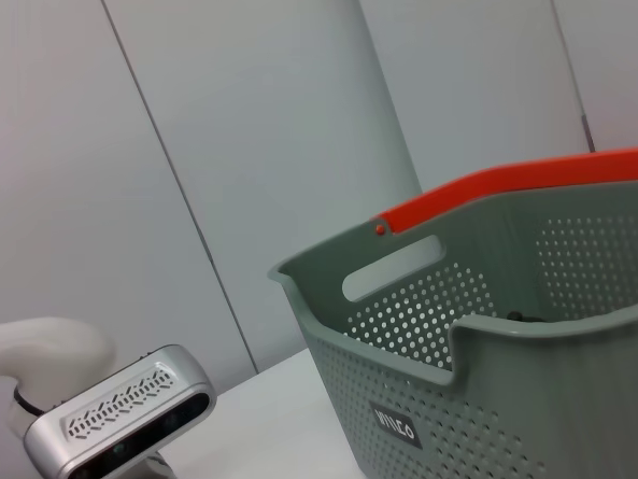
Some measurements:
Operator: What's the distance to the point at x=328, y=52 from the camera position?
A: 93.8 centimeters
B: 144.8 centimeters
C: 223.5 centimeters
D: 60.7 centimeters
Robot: A
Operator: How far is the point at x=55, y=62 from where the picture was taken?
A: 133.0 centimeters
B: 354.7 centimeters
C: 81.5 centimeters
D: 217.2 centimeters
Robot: C
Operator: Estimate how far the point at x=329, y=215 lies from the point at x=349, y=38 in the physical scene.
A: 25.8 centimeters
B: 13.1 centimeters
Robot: A
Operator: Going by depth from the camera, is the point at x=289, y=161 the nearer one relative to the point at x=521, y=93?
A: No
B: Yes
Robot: A
